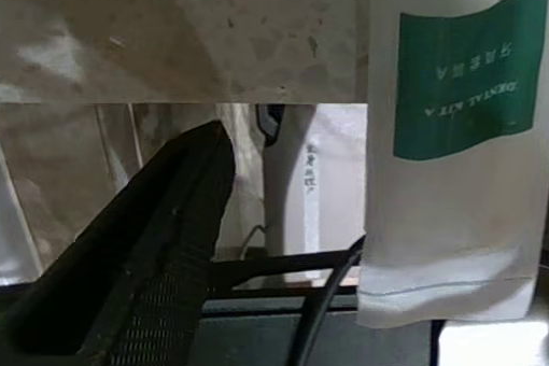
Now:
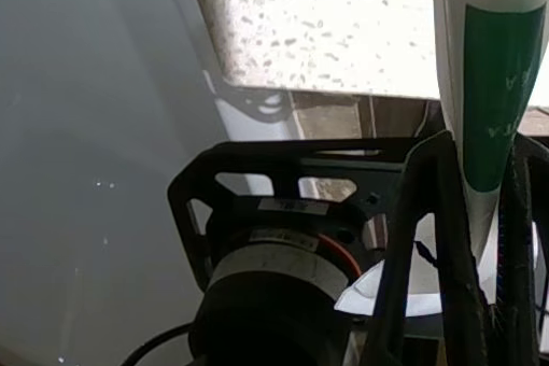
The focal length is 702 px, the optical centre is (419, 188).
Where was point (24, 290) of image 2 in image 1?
out of view
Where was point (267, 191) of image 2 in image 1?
out of view
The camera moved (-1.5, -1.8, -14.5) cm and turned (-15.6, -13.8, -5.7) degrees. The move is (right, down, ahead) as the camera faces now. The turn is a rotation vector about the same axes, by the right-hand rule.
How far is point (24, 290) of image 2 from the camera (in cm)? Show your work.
In image 1: out of view, so can't triangulate
Depth ≈ 133.3 cm
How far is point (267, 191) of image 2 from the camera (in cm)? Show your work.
In image 1: out of view, so can't triangulate
Depth ≈ 41.1 cm
